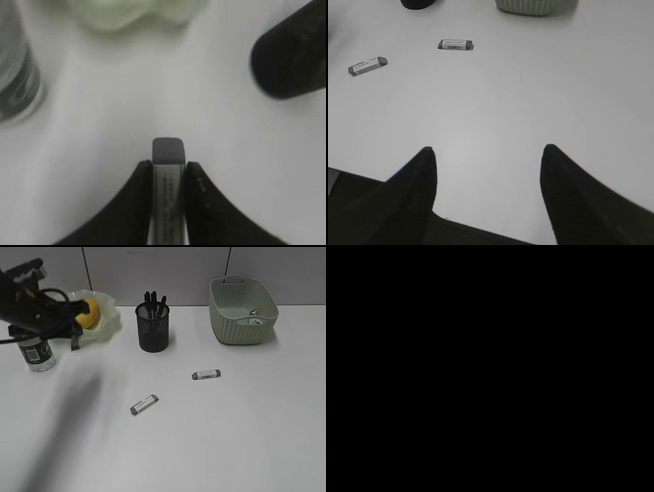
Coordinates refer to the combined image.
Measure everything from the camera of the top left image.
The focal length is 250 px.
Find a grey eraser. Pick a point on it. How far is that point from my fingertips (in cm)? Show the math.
Where the fingertips would meet: at (168, 179), depth: about 12.0 cm
Grey eraser: at (168, 178), depth: about 10.5 cm
Forward = object depth - fingertip depth = 10.5 - 12.0 = -1.5 cm
Right of the fingertips: about 0.0 cm
Down from the fingertips: about -0.4 cm
Total distance = sqrt(forward^2 + right^2 + down^2) = sqrt((-1.5)^2 + 0.0^2 + (-0.4)^2) = 1.6 cm
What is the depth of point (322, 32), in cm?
20.4
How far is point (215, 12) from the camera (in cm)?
29.6
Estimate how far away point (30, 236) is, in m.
0.199
